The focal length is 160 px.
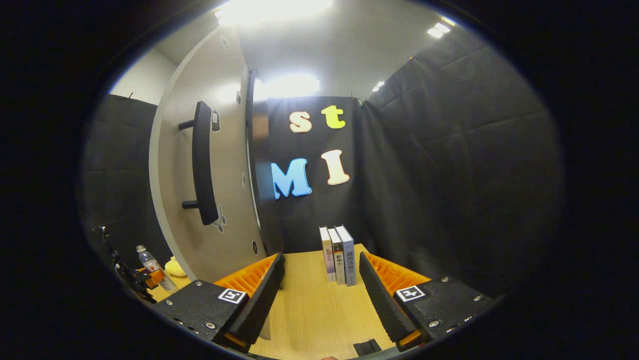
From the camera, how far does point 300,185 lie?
1063 mm

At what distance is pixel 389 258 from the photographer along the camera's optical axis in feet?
2.687

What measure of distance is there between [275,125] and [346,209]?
87.6 cm

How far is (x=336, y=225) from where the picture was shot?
1.018 meters

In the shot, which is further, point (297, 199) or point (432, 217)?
point (297, 199)

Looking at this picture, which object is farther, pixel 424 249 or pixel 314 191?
pixel 314 191

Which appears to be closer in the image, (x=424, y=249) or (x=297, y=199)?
(x=424, y=249)

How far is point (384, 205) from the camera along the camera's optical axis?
90.5 cm

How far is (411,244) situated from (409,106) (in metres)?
0.827

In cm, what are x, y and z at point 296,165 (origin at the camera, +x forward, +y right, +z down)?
(108.7, -16.7, -14.0)

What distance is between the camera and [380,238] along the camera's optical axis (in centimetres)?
90.3

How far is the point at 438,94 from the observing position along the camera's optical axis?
1.495 ft

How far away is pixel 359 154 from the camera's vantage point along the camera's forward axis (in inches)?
43.89

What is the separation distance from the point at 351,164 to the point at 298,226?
604 mm

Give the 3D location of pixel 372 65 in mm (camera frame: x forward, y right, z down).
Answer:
(1831, 837, -2169)

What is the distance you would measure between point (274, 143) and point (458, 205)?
1174 mm

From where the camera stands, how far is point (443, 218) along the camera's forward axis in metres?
0.537
